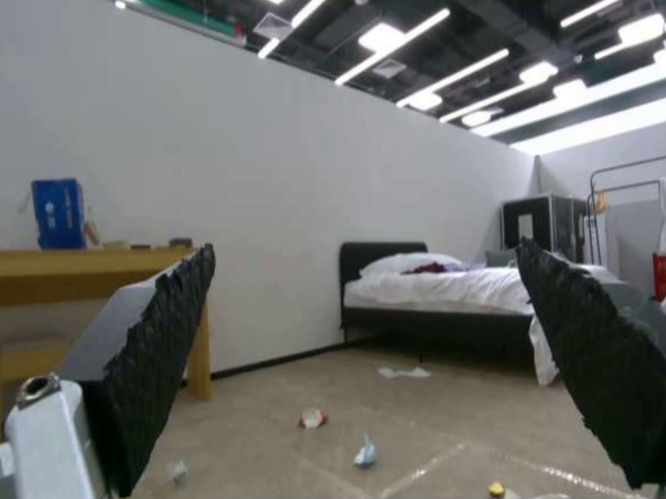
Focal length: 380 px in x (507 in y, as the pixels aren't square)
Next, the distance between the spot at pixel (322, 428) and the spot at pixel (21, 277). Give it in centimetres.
171.7 centimetres.
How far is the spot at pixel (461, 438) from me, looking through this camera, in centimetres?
165.3 centimetres.
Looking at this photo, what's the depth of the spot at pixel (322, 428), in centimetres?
188.8 centimetres.
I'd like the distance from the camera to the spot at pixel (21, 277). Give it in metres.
2.003 metres.
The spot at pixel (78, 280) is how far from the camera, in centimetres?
227.2 centimetres.
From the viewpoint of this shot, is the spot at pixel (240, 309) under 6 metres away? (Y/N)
Y.
